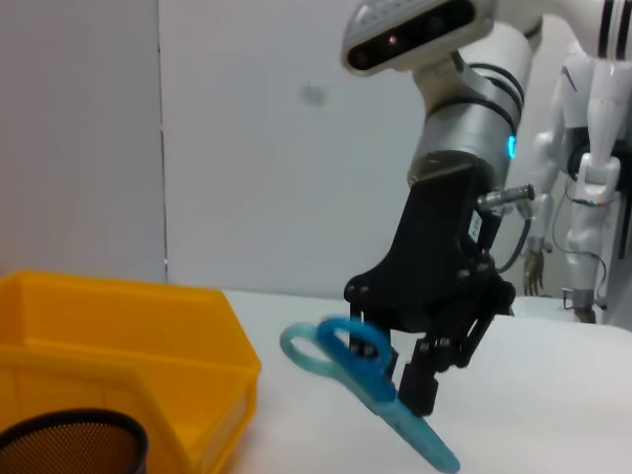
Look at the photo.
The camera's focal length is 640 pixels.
Prompt: depth from camera for point 224,274
Report lengths in centimeters. Roughly is fine.
Response: 88

Prompt: Along the viewing direction, how far away is point 33,107? Report lengths in centimeters. Roughly is fine.
Response: 56

Prompt: Please tell me the depth of point 209,179 as seen from the camera. Report lengths in centimeters. Roughly is fine.
Response: 85

Prompt: I wonder if point 180,83 is further away from the camera than point 80,442. (Y/N)
Response: Y

